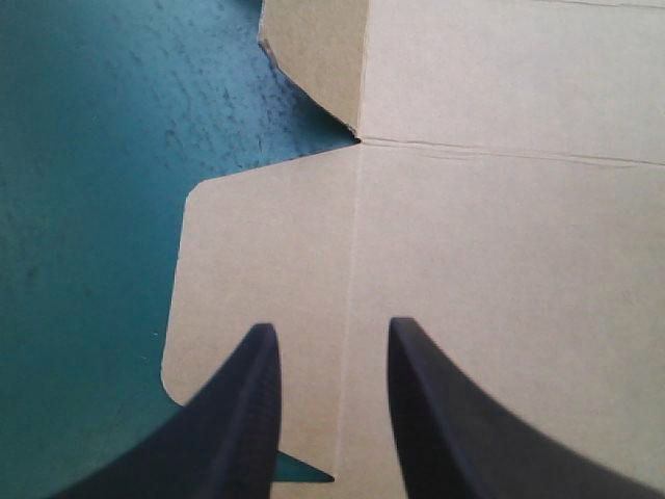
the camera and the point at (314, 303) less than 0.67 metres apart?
Yes.
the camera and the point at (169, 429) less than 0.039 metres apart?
No.
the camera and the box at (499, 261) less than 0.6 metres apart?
Yes.
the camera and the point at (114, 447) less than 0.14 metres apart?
No.
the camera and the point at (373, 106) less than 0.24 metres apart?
No.
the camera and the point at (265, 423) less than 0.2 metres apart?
Yes.
